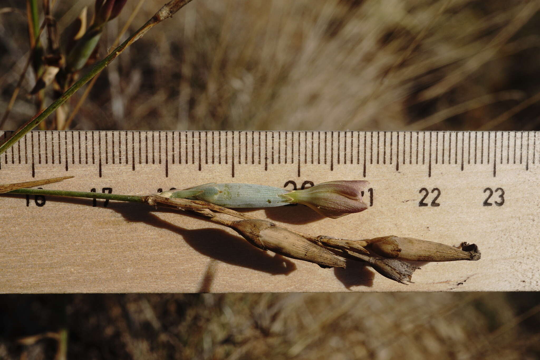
**Question:** What's the actual width across the brown dried capsule @ (285, 243)? I need it in centimetres.
**Answer:** 0.4

**Question:** Roughly how long would you say the brown dried capsule @ (285, 243) is? I need it in centimetres.
**Answer:** 1.8

**Question:** Next: overall length of the dried seed capsule @ (421, 249). I need it in centimetres.
**Answer:** 1.7

**Question:** width of the dried seed capsule @ (421, 249)? I need it in centimetres.
**Answer:** 0.3

